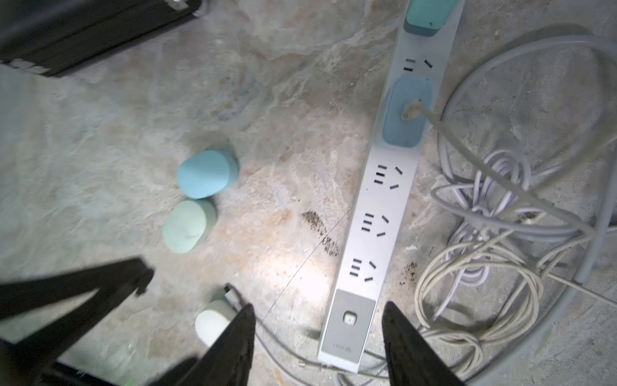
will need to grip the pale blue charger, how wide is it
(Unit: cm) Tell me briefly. 4.0 cm
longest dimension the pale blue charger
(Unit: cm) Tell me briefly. 6.1 cm.
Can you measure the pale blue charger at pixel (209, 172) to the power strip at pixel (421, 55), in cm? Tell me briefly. About 21.4 cm.
